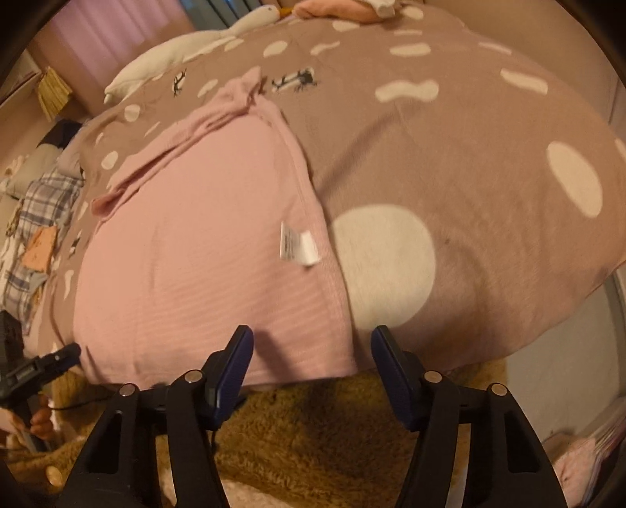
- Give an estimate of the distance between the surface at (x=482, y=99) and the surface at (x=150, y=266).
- About 34.3 cm, straight-line.
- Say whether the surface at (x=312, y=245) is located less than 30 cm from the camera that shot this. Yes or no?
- yes
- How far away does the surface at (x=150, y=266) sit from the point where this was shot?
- Looks like 18.0 cm.
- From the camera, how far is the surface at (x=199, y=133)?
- Estimated at 26.9 cm.
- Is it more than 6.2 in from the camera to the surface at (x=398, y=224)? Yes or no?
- no
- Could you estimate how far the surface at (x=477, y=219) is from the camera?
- About 11.0 cm.
